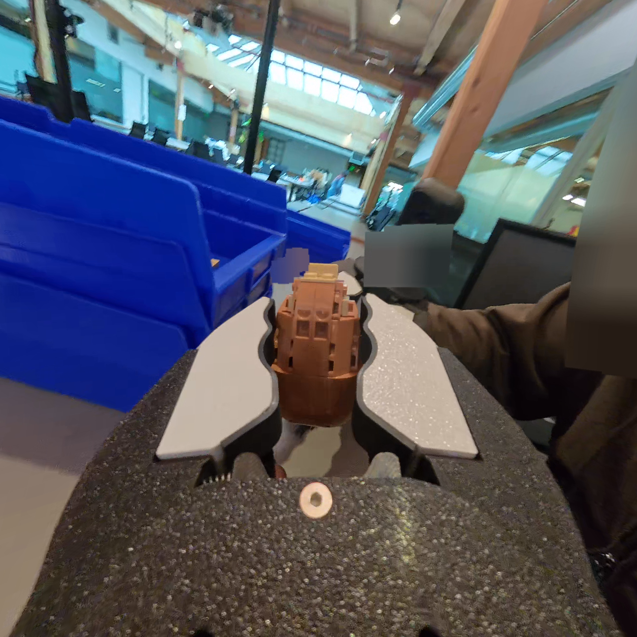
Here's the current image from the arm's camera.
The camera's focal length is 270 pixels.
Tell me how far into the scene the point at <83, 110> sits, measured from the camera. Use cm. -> Looks like 234.9 cm.
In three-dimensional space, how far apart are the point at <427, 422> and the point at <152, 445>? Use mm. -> About 67 mm.
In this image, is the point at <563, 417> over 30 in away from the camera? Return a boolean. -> false
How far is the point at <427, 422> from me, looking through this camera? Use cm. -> The point at <427, 422> sits about 6.8 cm away.
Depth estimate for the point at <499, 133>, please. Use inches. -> Roughly 161.9 in.
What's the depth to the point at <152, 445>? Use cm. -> 6.3 cm, roughly.
